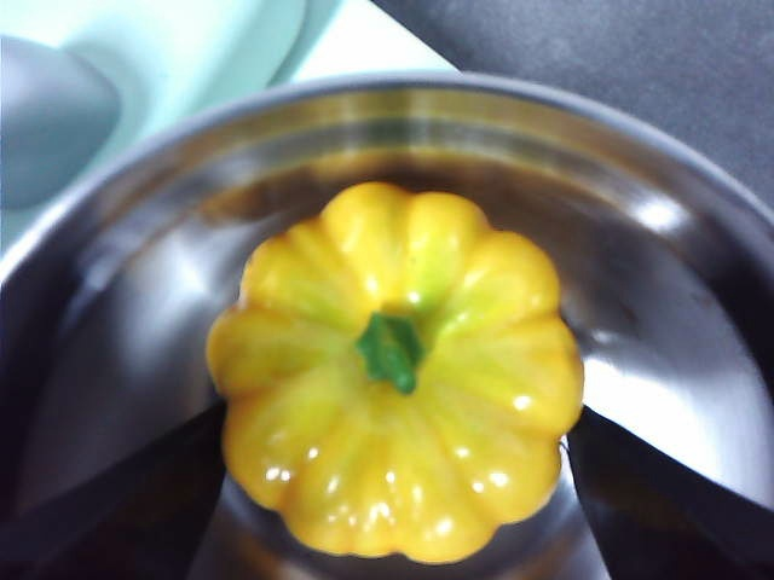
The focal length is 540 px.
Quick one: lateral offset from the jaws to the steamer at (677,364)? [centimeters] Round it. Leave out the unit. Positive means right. +7
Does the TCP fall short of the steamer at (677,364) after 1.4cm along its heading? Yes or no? yes
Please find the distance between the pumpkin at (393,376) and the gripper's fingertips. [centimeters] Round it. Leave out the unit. 4
